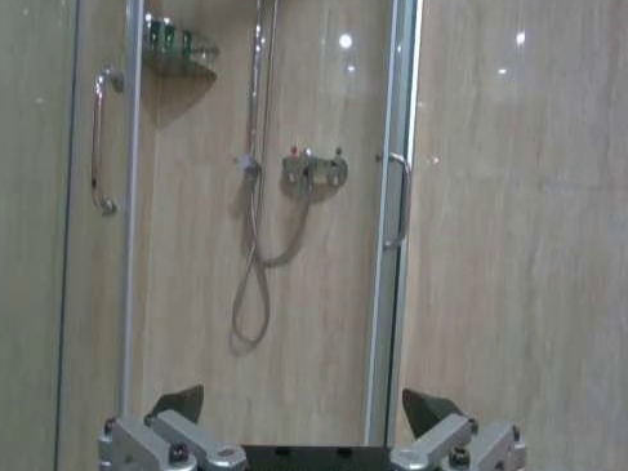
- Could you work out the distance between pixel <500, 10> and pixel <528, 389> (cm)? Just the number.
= 85
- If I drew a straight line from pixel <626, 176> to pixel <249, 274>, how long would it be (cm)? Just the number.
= 113
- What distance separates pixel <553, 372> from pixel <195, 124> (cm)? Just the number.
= 126
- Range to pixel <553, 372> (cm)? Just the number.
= 124
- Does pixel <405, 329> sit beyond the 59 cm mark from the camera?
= Yes.
